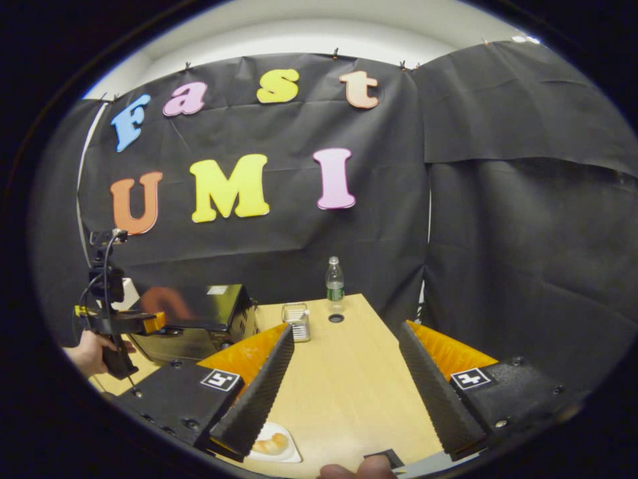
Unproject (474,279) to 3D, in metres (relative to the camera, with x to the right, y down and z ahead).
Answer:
(0.647, 0.188, 0.708)

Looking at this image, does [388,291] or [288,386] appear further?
[388,291]

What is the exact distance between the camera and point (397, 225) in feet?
3.230

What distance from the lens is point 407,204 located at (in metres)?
0.972

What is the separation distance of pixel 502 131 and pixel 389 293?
1042mm

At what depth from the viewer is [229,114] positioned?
76.7cm

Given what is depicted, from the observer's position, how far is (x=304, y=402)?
0.333m

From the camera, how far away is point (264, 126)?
0.826 meters

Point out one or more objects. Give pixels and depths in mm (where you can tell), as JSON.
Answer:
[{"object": "oven", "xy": [200, 319], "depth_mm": 390}, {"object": "small white plate", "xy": [284, 455]}]

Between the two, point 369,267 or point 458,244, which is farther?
point 369,267

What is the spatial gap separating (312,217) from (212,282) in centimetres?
58.7

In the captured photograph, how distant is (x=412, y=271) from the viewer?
41.28 inches

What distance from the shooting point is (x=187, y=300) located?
1.550 feet

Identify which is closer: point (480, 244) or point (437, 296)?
point (480, 244)

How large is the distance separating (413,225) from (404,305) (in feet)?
1.703

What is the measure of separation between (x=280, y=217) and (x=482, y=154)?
909mm

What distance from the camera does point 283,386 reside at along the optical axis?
38.5cm

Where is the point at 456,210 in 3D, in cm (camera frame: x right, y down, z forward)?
(60.6, -15.1, 79.5)
